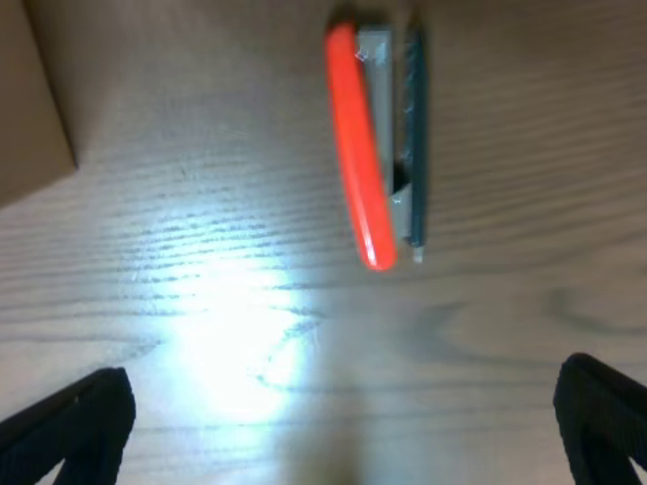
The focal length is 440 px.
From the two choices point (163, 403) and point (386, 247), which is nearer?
point (386, 247)

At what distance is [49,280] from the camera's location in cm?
21.5

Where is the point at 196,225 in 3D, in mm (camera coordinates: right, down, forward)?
(-61, -8, 209)

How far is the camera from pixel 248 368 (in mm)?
241

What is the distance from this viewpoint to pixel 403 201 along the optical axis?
0.204m

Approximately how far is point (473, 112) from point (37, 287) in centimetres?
22.6

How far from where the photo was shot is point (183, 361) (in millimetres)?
237

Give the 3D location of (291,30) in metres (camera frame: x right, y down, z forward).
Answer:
(-0.013, -0.088, 0.181)

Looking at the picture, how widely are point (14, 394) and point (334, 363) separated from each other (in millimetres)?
176

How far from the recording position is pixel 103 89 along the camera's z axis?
0.185 metres

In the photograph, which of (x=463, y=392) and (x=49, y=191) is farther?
(x=463, y=392)

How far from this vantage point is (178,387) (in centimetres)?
24.3

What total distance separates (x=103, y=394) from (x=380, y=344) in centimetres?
17.4

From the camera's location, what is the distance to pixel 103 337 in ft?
0.751

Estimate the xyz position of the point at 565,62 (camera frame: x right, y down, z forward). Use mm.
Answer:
(107, -80, 190)

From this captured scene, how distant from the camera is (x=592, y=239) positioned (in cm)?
22.3

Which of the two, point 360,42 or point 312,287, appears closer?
point 360,42

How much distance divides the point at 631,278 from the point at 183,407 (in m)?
0.258

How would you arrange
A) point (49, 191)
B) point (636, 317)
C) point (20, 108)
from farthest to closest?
point (636, 317) > point (49, 191) > point (20, 108)

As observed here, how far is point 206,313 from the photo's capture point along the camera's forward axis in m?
0.227

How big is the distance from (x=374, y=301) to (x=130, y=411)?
0.492ft

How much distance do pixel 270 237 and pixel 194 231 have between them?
0.118ft

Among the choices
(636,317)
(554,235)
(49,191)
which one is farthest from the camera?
(636,317)
